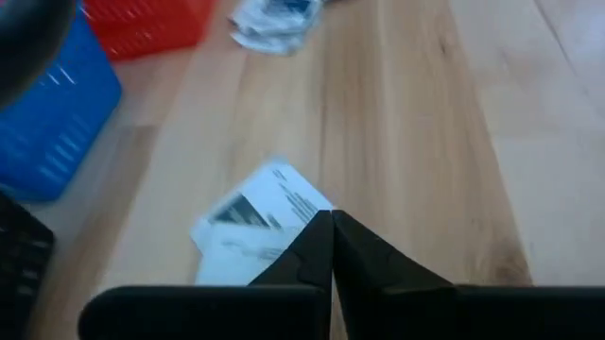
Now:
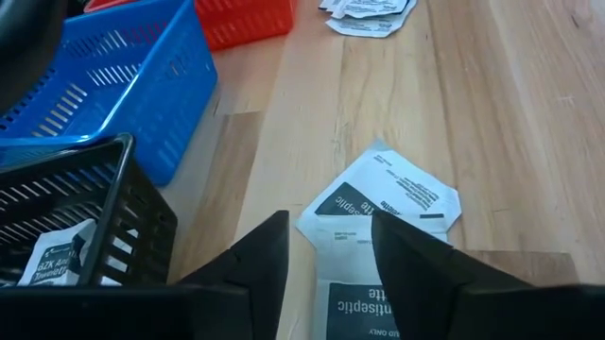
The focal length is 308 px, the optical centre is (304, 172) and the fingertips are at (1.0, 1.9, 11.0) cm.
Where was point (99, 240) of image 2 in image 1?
out of view
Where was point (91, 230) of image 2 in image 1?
out of view
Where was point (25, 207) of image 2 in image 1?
out of view
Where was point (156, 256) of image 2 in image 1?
[16, 277]
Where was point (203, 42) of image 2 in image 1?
[102, 54]
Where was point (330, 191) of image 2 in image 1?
[225, 201]
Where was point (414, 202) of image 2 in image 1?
[297, 217]
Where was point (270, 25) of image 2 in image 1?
[179, 35]
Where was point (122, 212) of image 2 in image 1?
out of view
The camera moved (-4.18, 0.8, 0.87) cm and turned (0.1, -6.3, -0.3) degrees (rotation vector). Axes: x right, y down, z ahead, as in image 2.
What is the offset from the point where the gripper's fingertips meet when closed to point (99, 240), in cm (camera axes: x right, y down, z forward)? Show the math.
In image 1: out of view, so can't triangulate
Estimated depth ≈ 10.5 cm
Right of the camera = (x - centre x) × depth / focal length = (99 - 304) × 10.5 / 308 = -7.0 cm
Down from the camera = (y - centre y) × depth / focal length = (240 - 172) × 10.5 / 308 = 2.3 cm
From the fingertips = (right, down, depth) - fingertips = (-7.0, 2.3, 10.5) - (1.0, 1.9, 11.0) = (-8.0, 0.4, -0.5) cm
Between the fingers? no
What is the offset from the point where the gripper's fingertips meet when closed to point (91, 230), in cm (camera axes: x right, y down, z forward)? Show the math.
In image 1: out of view, so can't triangulate
Estimated depth ≈ 15.3 cm
Right of the camera ≈ -10.8 cm
Down from the camera ≈ 2.9 cm
From the fingertips = (right, down, depth) - fingertips = (-10.8, 2.9, 15.3) - (1.0, 1.9, 11.0) = (-11.8, 1.0, 4.3) cm
Between the fingers? no
